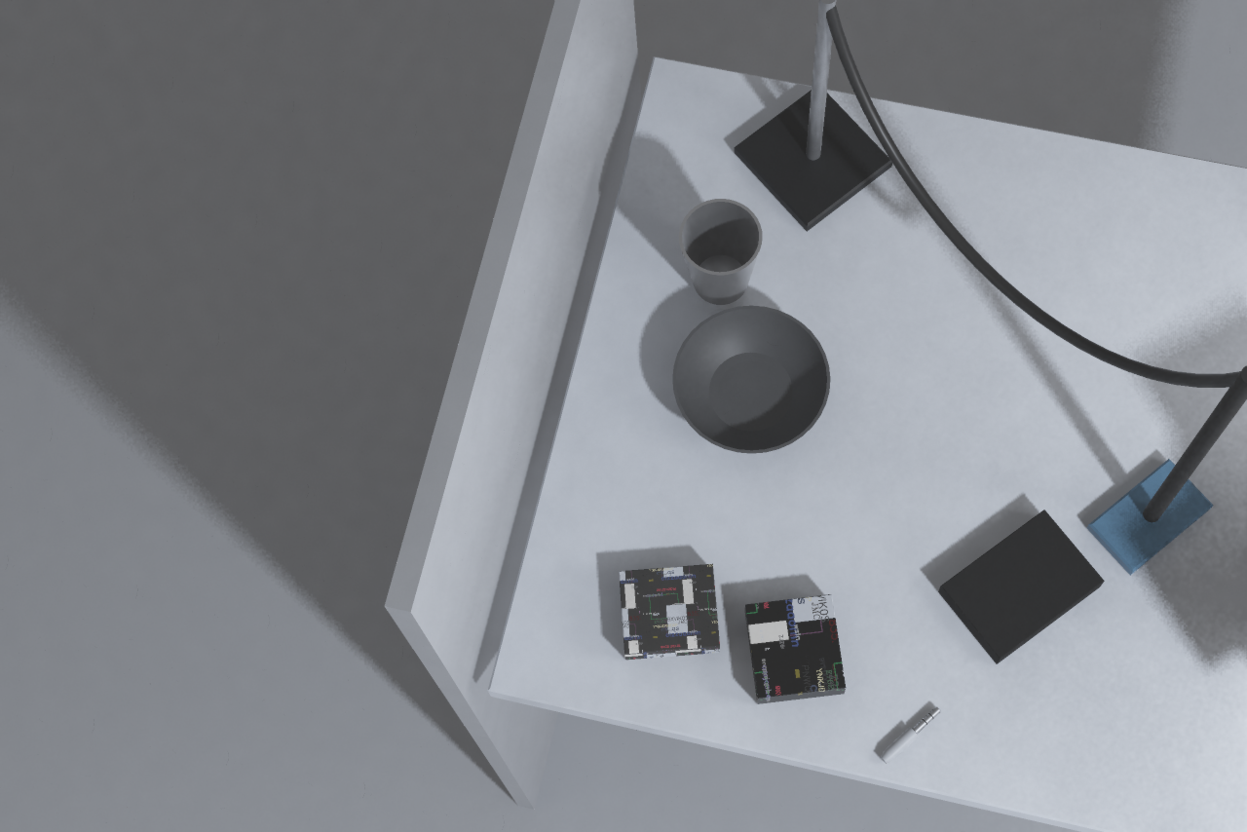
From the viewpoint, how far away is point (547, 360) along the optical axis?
5.998 ft

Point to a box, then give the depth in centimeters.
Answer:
(1020, 586), 174.0 centimeters

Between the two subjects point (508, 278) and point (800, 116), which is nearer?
point (508, 278)

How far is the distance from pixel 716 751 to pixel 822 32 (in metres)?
1.048

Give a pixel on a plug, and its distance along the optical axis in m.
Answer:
[907,737], 1.713 m

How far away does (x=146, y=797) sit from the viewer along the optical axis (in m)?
2.439

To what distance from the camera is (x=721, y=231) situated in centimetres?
183.8

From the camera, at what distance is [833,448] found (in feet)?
5.949

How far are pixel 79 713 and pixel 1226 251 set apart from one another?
4.822 feet

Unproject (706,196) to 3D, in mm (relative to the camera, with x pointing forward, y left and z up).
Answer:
(1901, -79, 208)

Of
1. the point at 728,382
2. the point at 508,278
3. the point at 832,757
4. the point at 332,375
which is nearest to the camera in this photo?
the point at 508,278

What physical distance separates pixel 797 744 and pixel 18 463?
1.286m

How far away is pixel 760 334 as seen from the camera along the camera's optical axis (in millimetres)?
1836

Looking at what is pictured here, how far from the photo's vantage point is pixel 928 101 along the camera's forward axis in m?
2.696

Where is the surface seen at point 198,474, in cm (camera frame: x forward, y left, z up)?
(257.1, 54.4, -7.5)

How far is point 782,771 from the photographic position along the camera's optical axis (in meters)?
2.413

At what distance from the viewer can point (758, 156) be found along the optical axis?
6.218ft

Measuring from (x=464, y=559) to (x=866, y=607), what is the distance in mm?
374
